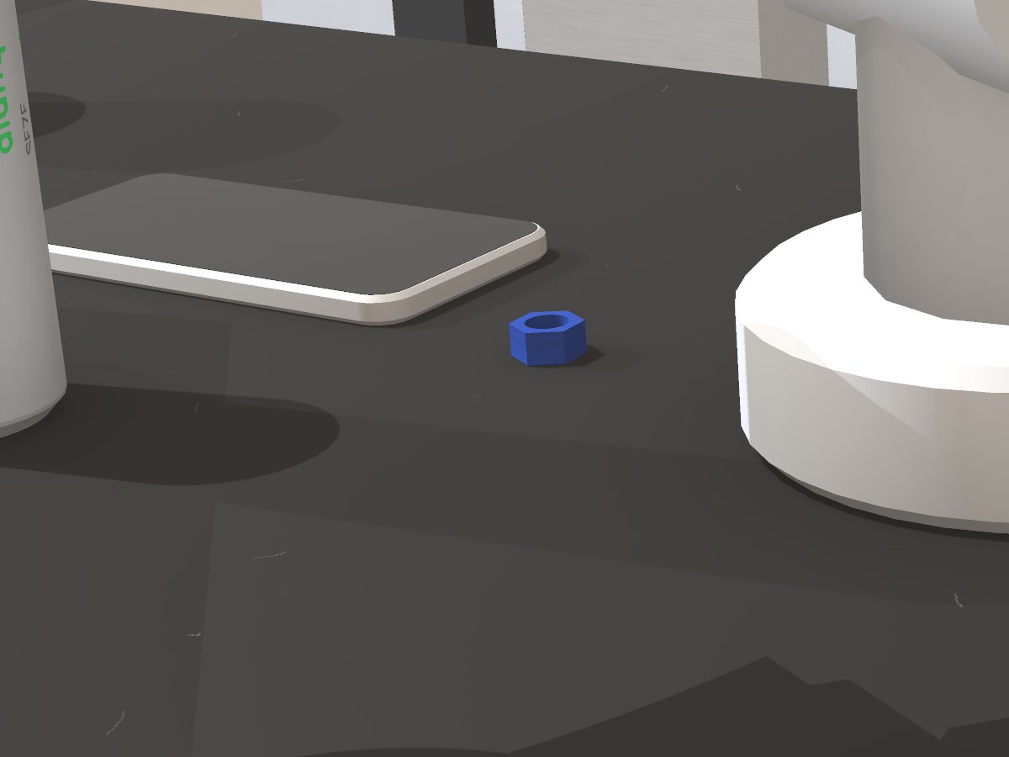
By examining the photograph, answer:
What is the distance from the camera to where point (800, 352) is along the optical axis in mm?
561

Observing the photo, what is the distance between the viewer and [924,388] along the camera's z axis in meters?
0.539

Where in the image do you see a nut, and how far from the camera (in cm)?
[547,338], 66.2 cm

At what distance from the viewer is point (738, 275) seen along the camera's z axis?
72.1 centimetres

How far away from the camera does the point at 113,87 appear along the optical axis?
3.253 feet

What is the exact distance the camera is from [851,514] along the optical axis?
0.562 metres

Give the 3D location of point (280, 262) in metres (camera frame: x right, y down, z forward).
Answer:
(-0.060, -0.031, 0.735)

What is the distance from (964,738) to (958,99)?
0.143 meters

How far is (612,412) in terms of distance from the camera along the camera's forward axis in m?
0.630

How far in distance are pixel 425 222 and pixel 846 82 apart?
338.2 centimetres

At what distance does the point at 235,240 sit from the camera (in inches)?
29.91

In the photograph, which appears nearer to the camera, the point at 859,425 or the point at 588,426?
the point at 859,425

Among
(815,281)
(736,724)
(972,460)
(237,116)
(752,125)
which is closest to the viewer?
(736,724)

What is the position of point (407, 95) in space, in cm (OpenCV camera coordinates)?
(-3.3, -9.7, 94.5)

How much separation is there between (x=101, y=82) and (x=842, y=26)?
1.536 ft

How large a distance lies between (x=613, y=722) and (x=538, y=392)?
176 millimetres

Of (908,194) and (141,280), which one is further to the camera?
(141,280)

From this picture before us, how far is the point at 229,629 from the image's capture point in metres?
0.531
